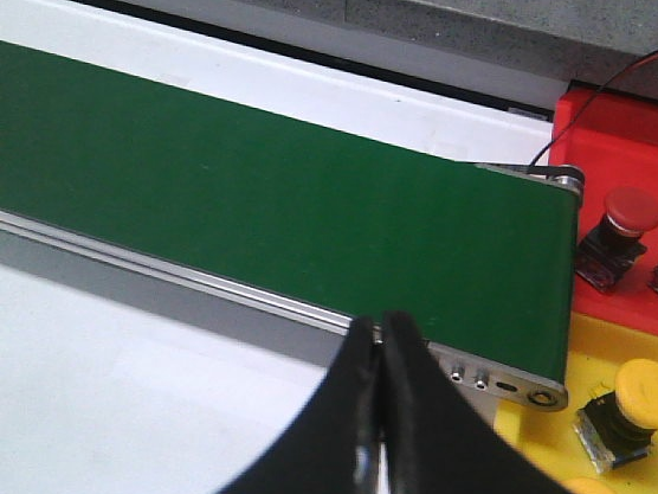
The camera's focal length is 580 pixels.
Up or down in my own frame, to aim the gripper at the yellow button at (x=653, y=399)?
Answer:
down
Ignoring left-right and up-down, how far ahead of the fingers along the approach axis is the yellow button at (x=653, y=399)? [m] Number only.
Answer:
0.150
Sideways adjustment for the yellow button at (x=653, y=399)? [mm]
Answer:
139 right
